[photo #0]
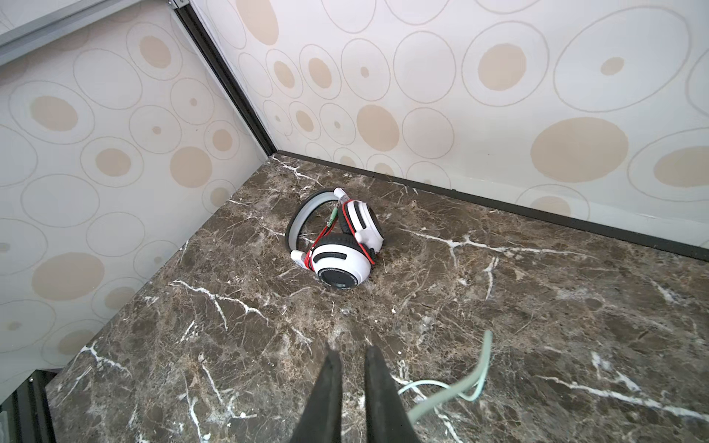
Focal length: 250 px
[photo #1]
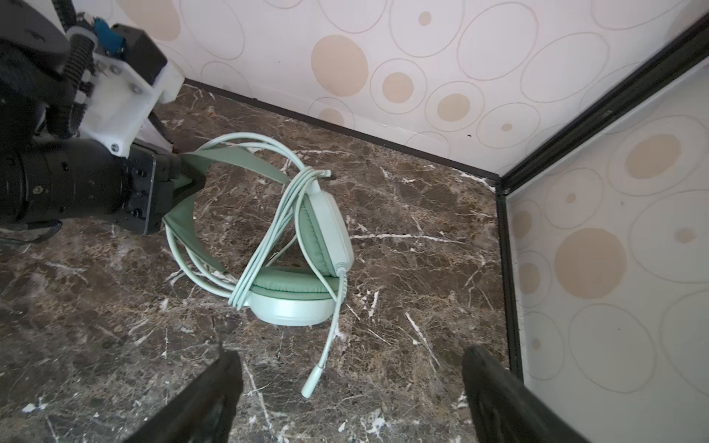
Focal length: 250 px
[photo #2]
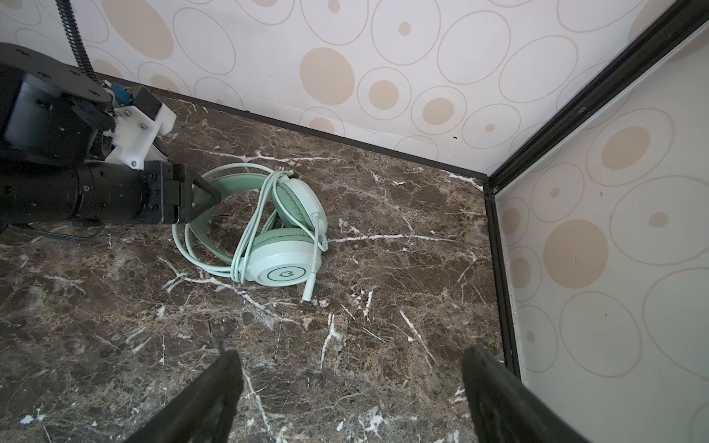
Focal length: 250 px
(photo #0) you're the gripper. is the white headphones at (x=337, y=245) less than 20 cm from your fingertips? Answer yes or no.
No.
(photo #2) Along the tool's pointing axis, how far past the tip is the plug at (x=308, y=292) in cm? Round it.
21 cm.
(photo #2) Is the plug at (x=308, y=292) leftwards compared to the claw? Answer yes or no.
Yes.
